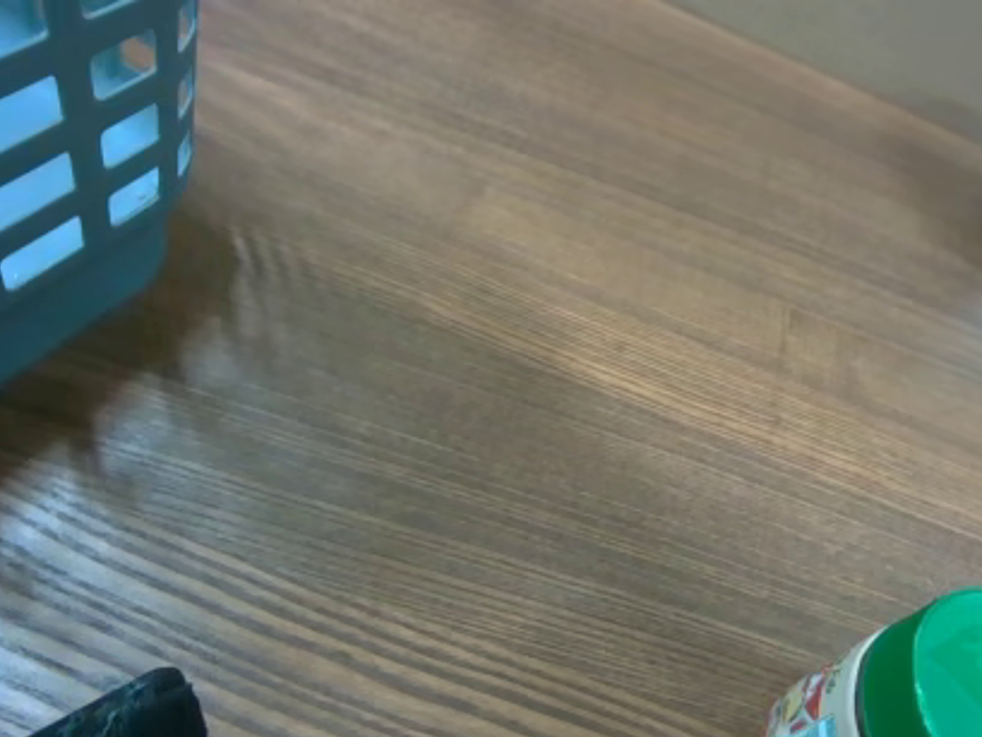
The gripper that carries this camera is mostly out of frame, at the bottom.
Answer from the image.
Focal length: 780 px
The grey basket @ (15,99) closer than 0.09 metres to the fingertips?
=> No
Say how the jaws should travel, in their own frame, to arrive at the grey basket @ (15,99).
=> 0.133 metres left, 0.063 metres up and 0.119 metres forward
